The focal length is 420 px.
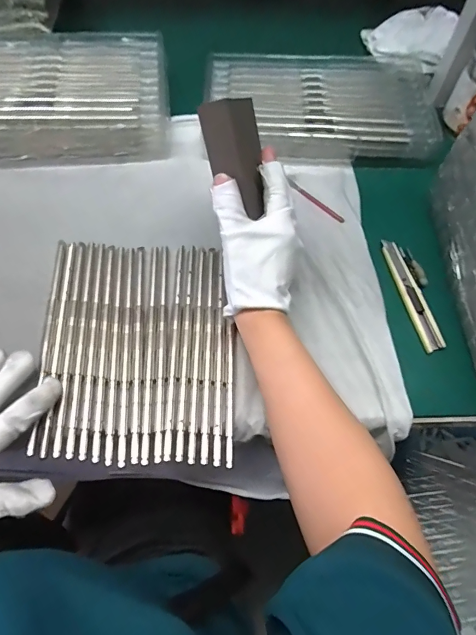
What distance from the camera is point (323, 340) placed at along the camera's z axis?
1.276 ft

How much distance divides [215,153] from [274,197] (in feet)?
0.197

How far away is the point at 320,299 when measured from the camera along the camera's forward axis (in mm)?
404

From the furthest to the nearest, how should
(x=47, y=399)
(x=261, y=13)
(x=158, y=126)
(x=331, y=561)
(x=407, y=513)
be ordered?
(x=261, y=13), (x=158, y=126), (x=47, y=399), (x=407, y=513), (x=331, y=561)

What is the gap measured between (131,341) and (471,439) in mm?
570

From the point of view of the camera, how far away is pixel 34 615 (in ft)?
0.687

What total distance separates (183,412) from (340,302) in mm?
179

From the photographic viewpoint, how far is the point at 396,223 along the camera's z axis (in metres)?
0.488

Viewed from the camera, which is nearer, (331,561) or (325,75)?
(331,561)

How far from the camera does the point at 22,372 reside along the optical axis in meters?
0.340

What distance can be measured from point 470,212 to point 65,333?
1.258ft

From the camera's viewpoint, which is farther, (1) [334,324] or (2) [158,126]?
(2) [158,126]

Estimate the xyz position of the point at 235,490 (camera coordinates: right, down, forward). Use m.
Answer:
(-0.003, 0.179, 0.433)

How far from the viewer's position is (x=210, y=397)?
1.174 ft

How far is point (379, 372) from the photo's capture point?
36.9 cm

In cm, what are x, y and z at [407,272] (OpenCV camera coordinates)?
(17.2, -4.6, 42.8)

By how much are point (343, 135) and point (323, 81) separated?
113 millimetres

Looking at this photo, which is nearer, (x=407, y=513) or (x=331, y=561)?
(x=331, y=561)

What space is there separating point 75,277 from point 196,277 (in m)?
0.119

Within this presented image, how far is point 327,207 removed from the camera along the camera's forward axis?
47.1cm

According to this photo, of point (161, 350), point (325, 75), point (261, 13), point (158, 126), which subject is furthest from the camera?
point (261, 13)

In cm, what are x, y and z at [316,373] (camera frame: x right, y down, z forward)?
(6.1, 4.4, 32.8)

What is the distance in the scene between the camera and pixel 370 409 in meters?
0.358
